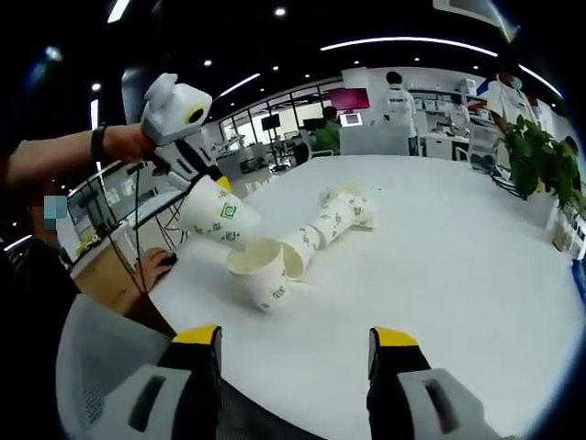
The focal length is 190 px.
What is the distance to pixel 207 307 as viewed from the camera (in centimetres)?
28.5

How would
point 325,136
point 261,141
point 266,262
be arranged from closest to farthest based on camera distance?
1. point 266,262
2. point 325,136
3. point 261,141

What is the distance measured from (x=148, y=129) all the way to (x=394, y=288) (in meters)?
0.388

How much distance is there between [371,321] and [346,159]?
99.6cm

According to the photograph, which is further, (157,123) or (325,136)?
(325,136)

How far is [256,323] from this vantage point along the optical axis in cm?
24.1

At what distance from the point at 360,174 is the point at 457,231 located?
0.496 m

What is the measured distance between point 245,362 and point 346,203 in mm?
330

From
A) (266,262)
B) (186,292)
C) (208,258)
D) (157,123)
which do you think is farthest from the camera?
(208,258)

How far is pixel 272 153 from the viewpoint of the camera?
17.106 ft

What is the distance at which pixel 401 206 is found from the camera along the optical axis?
44.4 cm

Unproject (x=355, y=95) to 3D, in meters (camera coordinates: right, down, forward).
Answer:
(0.965, -1.977, 2.452)

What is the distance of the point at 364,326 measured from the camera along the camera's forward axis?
0.661 ft

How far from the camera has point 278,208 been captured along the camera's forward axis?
588mm

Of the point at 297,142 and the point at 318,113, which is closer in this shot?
the point at 297,142

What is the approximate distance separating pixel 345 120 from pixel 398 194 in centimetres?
275.2

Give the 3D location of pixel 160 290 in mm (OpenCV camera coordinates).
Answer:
(-307, 155, 347)

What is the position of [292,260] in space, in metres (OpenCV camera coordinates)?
(-0.001, 0.061, 0.290)

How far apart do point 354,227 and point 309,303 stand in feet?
0.703

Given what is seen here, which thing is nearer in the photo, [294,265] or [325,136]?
[294,265]

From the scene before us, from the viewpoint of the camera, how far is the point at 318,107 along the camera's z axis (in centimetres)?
496.4

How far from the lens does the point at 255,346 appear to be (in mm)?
207

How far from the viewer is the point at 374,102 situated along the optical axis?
372.0 cm
